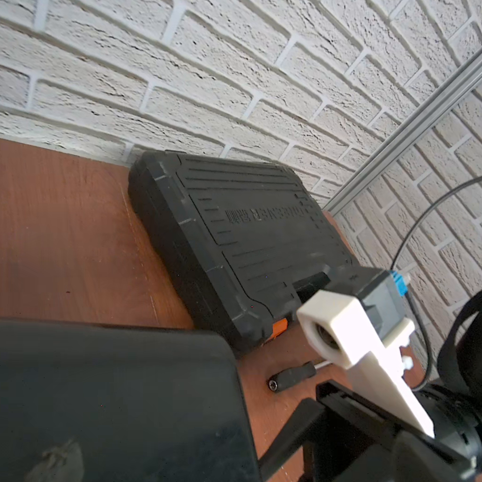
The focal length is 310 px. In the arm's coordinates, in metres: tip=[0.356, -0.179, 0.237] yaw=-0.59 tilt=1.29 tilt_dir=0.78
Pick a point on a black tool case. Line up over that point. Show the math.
Black tool case: pixel (249, 245)
Spot straight below the gripper: (174, 479)
Offset right in the image ≈ 0.108 m
Offset up in the image ≈ 0.276 m
Image right, in the arm's axes = (cos(yaw), sin(yaw)) = (cos(-0.59), sin(-0.59)) = (0.831, -0.556)
Image up, in the arm's axes = (-sin(yaw), cos(yaw)) = (0.556, 0.831)
Move = offset right · image right + offset up · image up = 0.108 · (0.831, -0.556) + 0.276 · (0.556, 0.831) = (0.243, 0.169) m
Goal = tip + move = (0.356, -0.179) + (0.243, 0.169) = (0.599, -0.010) m
Length of the move = √(0.243² + 0.169²) = 0.296 m
Lined up before the move (within 0.02 m)? 0.296 ≥ 0.02, so no
